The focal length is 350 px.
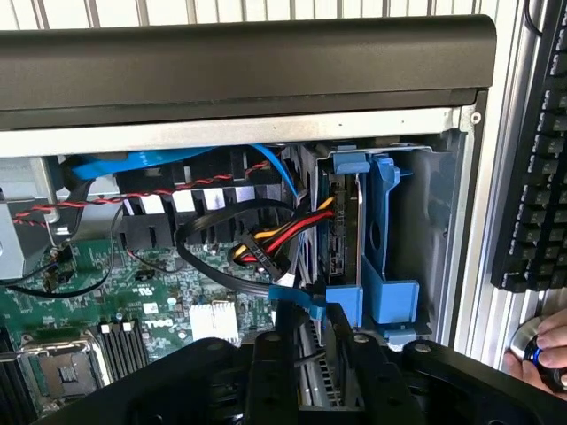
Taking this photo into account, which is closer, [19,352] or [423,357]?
[423,357]

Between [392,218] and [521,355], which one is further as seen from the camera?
[521,355]

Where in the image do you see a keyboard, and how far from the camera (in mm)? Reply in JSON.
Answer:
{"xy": [536, 177], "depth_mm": 326}

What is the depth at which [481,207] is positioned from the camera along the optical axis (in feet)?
1.204

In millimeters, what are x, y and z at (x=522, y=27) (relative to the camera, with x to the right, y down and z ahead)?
(215, -170, 310)

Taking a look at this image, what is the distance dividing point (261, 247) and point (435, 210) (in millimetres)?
115

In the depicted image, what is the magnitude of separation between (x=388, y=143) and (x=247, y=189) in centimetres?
9.7

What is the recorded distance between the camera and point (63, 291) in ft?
1.085

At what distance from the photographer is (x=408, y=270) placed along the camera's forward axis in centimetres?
23.9

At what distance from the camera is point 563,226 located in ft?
1.113

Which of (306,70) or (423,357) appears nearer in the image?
(423,357)

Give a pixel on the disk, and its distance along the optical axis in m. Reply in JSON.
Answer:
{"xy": [341, 232], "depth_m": 0.179}

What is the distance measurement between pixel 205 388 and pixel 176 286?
0.262m

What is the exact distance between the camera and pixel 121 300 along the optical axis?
0.341 m

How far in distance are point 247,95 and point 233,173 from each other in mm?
79

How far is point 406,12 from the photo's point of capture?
299 millimetres

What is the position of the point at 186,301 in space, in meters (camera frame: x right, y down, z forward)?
(-0.096, 0.085, 0.347)

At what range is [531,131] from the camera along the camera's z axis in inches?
12.72

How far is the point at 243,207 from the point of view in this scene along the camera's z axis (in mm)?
207
